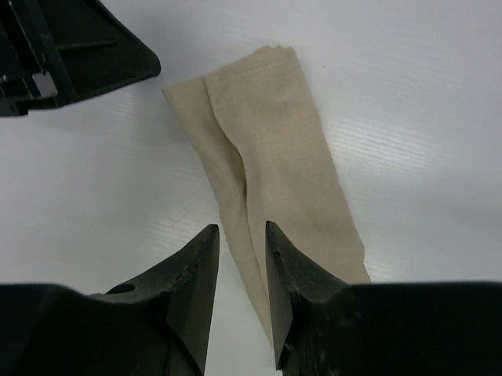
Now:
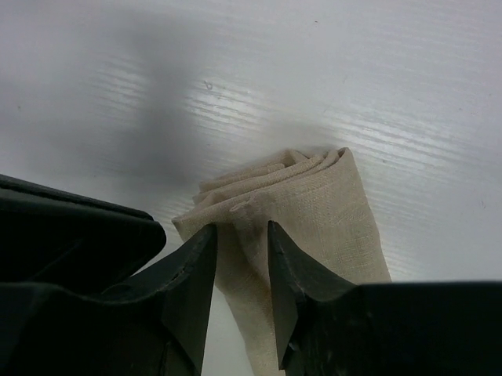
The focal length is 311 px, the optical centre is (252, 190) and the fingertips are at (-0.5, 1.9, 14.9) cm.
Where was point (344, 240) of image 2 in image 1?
[292, 120]
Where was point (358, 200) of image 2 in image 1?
[302, 89]
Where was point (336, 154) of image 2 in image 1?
[282, 47]
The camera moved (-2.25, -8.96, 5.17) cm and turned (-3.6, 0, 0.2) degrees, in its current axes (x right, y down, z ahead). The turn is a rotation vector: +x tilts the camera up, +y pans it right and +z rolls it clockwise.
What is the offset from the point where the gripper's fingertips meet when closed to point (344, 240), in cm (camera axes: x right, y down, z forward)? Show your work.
In image 1: (292, 120)
Lens distortion: small
With the camera's turn undone = (292, 120) rotated by (3.6, 0, -0.2) degrees = (292, 99)
Shift in y = 99 - 240 = -141 px
Pixels from centre = 99 - 190 = -91 px
Depth = (focal length * move down - pixels from centre * move ahead) / shift = (311 * (-8.96) - (-91) * 5.17) / (-141) = (-2786.56 - (-470.47)) / (-141) = -2316.09 / (-141) = 16.4 cm
Right of the camera = (x - centre x) * depth / focal length = (344 - 252) * 16.4 / 311 = 4.9 cm
Down from the camera = (y - centre y) * depth / focal length = (240 - 190) * 16.4 / 311 = 2.6 cm
Offset = (right, down, depth) - fingertips = (4.9, 2.6, 16.4) - (-0.5, 1.9, 14.9) = (5.4, 0.7, 1.5) cm
Is that point where the fingertips would close? no
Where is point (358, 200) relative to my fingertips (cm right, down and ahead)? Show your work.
In image 1: (302, 89)
Lens distortion: small
With the camera's turn undone = (302, 89) rotated by (3.6, 0, -0.2) degrees = (303, 67)
Shift in y = 67 - 200 = -133 px
Pixels from centre = 67 - 190 = -123 px
Depth = (focal length * move down - pixels from centre * move ahead) / shift = (311 * (-8.96) - (-123) * 5.17) / (-133) = (-2786.56 - (-635.91)) / (-133) = -2150.65 / (-133) = 16.2 cm
Right of the camera = (x - centre x) * depth / focal length = (358 - 252) * 16.2 / 311 = 5.5 cm
Down from the camera = (y - centre y) * depth / focal length = (200 - 190) * 16.2 / 311 = 0.5 cm
Offset = (right, down, depth) - fingertips = (5.5, 0.5, 16.2) - (-0.5, 1.9, 14.9) = (6.0, -1.4, 1.3) cm
Is that point where the fingertips would close? no
